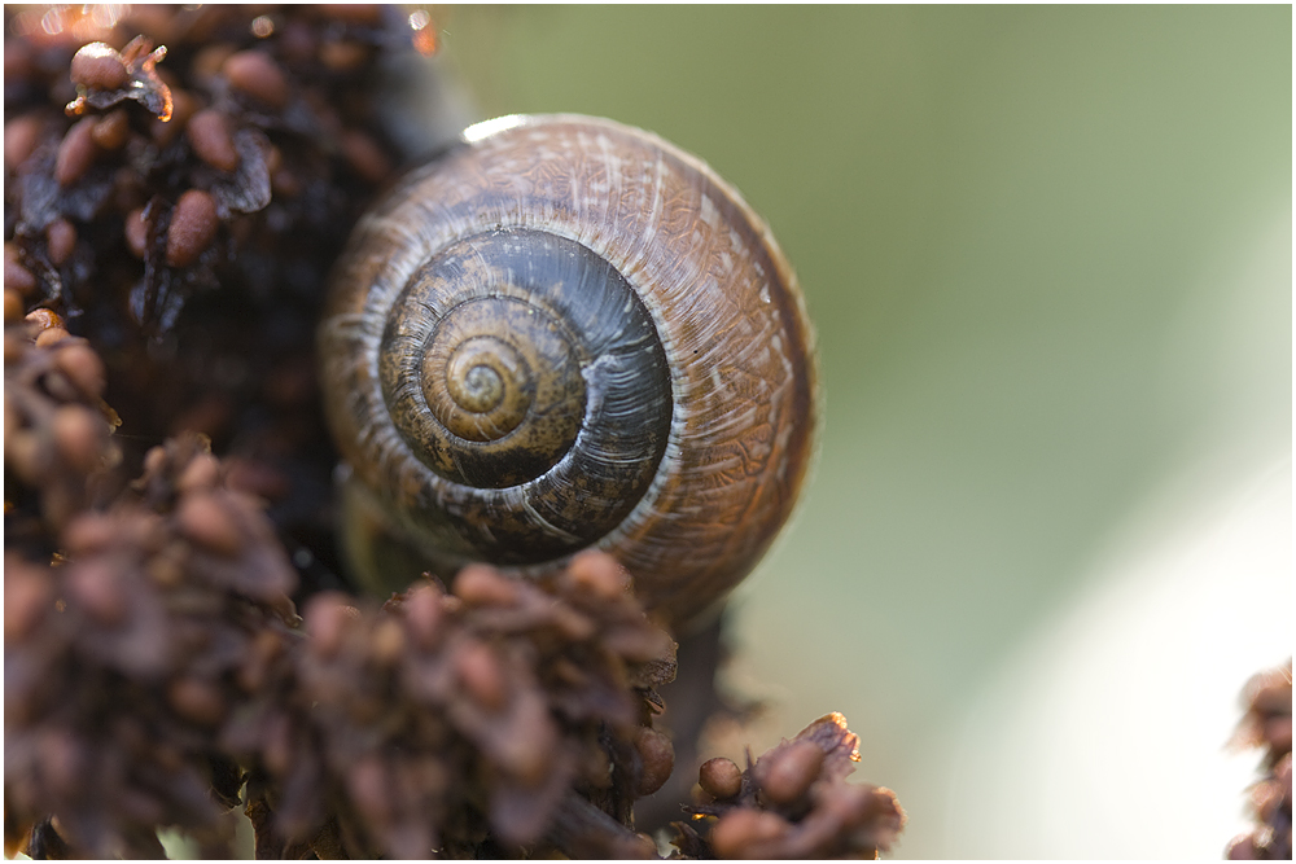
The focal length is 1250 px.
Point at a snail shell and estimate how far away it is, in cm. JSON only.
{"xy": [573, 360], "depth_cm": 4.7}
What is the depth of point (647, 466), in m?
0.05
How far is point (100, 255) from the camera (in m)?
0.05
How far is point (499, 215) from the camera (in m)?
0.05
